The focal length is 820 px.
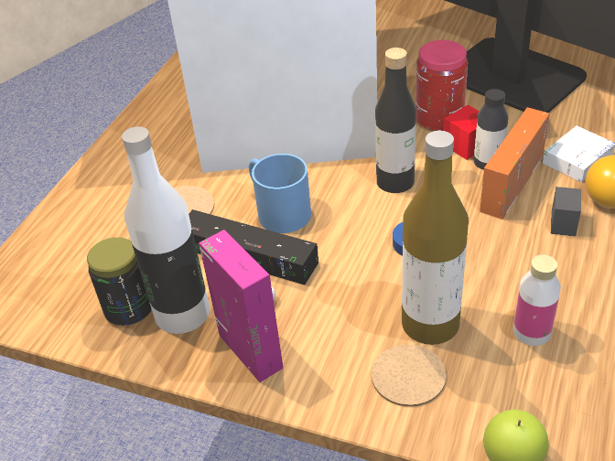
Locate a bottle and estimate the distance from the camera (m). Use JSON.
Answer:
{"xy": [163, 241], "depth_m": 0.984}

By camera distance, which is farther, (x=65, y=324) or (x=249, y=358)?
(x=65, y=324)

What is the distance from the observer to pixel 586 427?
0.949m

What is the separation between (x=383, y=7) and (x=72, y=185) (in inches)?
29.92

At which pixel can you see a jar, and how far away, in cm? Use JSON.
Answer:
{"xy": [440, 82], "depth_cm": 131.2}

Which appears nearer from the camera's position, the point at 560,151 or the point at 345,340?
the point at 345,340

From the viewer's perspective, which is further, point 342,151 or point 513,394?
point 342,151

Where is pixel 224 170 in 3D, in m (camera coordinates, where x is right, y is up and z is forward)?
(-0.136, 0.098, 1.347)

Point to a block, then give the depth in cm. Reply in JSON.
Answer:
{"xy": [566, 211], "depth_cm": 115.3}

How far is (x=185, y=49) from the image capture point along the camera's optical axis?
1.192m

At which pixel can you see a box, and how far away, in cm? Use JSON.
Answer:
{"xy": [262, 246], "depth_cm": 115.2}

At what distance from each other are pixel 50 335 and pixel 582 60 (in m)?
1.049

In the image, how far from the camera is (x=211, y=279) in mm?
997

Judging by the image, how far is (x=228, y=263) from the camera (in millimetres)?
943

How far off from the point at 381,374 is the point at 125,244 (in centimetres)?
37.0

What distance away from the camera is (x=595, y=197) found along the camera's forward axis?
3.918 ft

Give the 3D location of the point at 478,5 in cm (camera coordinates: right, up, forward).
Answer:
(30.3, 39.9, 145.2)

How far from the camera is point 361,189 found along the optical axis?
4.226ft

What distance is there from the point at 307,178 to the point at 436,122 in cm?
29.5

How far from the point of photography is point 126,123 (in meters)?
1.466

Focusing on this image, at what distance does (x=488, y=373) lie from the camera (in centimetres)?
101.5
